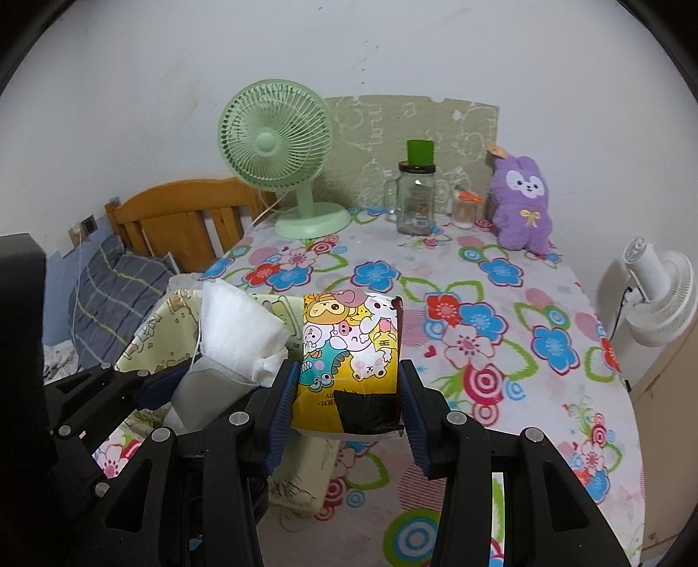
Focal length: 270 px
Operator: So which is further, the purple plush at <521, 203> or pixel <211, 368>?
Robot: the purple plush at <521, 203>
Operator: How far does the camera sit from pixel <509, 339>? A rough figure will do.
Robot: 29 cm
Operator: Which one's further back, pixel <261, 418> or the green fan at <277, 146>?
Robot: the green fan at <277, 146>
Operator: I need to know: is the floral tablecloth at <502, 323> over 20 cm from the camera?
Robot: yes
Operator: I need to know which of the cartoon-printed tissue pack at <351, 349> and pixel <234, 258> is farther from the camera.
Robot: pixel <234, 258>
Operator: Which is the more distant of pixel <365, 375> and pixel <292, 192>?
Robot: pixel <292, 192>
